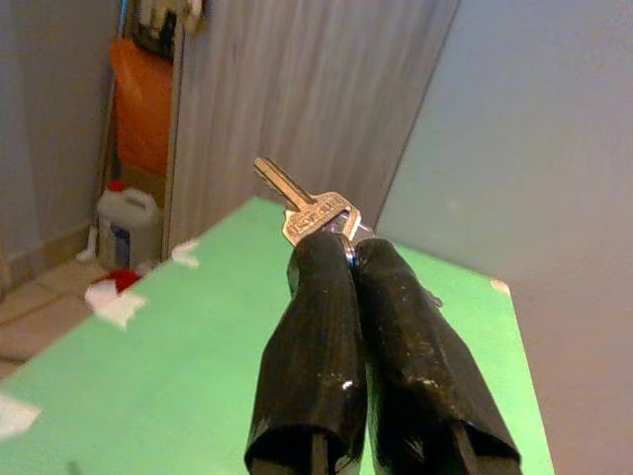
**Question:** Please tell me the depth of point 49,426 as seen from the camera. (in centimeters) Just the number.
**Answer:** 27.0

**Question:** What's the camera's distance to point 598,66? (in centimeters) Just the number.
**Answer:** 52.6

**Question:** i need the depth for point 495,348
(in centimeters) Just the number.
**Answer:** 48.9

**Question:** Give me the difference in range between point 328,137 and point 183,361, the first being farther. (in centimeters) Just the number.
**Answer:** 50.0

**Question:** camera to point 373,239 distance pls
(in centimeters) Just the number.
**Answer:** 9.3

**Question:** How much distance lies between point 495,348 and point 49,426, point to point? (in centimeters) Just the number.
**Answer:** 45.6

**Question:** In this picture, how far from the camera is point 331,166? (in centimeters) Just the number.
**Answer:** 86.6

